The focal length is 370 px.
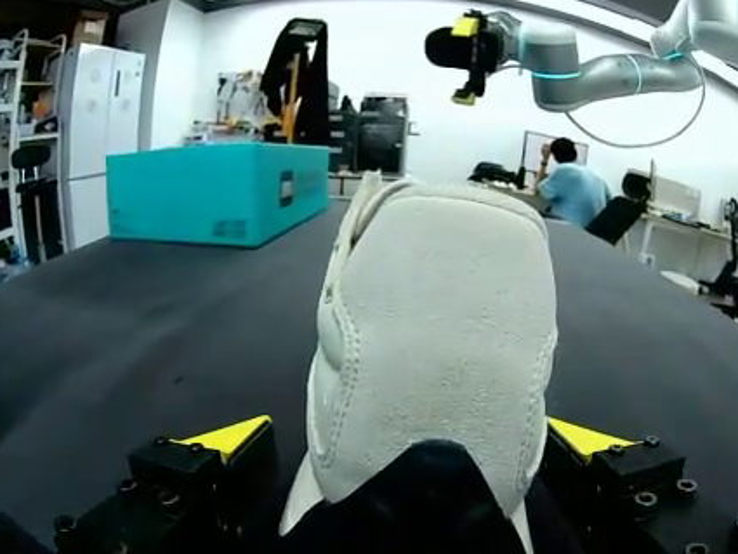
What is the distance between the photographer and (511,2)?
2.458m

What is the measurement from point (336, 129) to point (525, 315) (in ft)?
9.380

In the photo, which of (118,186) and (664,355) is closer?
(664,355)

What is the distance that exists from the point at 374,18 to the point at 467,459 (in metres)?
3.579

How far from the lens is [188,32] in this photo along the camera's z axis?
275.4 cm

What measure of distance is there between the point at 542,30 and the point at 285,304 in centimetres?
60.7

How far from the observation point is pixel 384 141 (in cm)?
264.7

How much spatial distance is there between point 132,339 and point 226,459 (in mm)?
216

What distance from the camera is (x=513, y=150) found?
2889mm

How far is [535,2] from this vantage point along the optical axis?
2.290 meters

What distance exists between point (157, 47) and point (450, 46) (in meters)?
3.428

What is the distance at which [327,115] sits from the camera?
7.974ft

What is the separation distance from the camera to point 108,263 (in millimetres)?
392

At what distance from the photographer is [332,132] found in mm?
2691

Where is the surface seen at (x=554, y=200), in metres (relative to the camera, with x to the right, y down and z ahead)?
(1.216, -0.516, 2.170)

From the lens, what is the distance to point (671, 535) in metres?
0.034

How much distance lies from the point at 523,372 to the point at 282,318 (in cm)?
23.6

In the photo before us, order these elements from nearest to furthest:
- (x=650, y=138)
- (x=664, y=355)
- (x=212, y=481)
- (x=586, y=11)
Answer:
(x=212, y=481)
(x=664, y=355)
(x=586, y=11)
(x=650, y=138)

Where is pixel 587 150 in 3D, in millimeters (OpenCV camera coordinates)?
(1933, -1166, 2735)

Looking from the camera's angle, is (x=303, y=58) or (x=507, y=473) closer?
(x=507, y=473)

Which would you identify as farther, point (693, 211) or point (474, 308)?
point (693, 211)

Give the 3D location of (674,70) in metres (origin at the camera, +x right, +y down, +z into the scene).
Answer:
(0.639, -0.461, 0.487)

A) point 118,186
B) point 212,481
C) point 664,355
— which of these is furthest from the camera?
point 118,186
